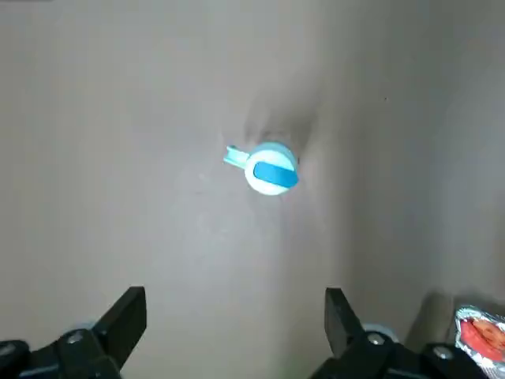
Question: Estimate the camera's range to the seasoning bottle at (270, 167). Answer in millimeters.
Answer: 361 mm.

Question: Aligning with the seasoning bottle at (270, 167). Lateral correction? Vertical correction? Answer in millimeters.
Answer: Right 24 mm, up 55 mm.

